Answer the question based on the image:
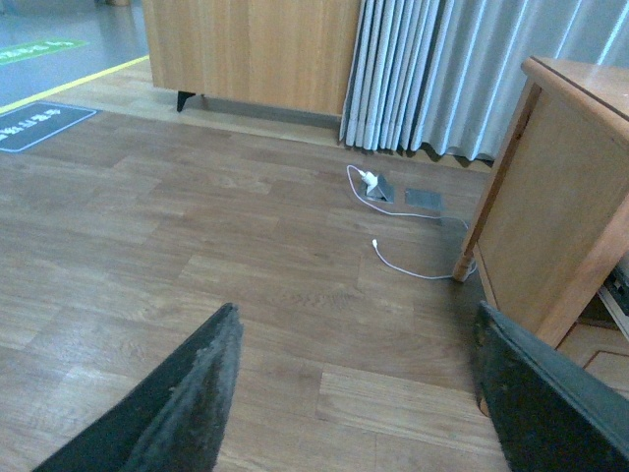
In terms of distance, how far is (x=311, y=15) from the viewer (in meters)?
1.476

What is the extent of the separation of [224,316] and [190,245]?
98.4cm

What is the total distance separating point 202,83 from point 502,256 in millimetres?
1485

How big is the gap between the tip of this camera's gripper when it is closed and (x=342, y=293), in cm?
84.9

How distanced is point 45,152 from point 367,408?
1.363 meters

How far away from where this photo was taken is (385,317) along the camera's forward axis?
2.928 feet

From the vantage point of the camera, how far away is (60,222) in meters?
1.046

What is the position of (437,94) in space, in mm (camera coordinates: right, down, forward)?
(484, -576, 1530)

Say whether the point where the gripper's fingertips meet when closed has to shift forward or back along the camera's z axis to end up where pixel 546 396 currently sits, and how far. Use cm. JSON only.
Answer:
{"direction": "back", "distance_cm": 3.1}

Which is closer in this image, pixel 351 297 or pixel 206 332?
pixel 206 332

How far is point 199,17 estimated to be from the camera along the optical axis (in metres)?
1.562

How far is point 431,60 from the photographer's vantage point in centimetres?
143.9

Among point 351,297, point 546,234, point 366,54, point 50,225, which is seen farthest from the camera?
point 366,54

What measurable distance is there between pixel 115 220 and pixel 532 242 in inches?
39.75

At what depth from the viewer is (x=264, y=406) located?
0.681 meters

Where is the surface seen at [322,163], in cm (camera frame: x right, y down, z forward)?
(3.2, -29.9, 150.7)

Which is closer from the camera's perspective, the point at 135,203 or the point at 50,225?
the point at 50,225

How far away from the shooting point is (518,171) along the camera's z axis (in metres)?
0.734

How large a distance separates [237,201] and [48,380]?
0.693 m

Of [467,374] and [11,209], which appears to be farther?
[11,209]

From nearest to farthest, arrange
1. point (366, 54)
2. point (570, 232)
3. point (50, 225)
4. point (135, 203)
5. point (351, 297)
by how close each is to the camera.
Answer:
point (570, 232) → point (351, 297) → point (50, 225) → point (135, 203) → point (366, 54)

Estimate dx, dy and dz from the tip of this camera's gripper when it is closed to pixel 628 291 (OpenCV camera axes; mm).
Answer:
(351, 39, 344)

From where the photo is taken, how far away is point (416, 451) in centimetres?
63.9

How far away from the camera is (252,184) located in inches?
52.00

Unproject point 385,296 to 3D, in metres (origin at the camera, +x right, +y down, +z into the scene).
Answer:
(0.172, 0.132, 0.948)

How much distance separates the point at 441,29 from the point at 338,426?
134.6cm

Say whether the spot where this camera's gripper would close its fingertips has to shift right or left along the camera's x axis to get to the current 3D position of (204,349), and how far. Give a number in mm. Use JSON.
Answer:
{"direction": "left", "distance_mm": 33}
